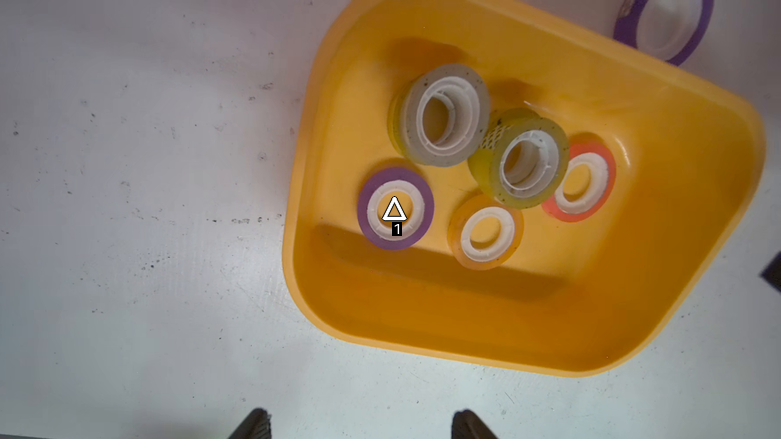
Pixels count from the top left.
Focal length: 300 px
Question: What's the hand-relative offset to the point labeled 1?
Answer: right: 0.026 metres; up: 0.025 metres; forward: 0.139 metres

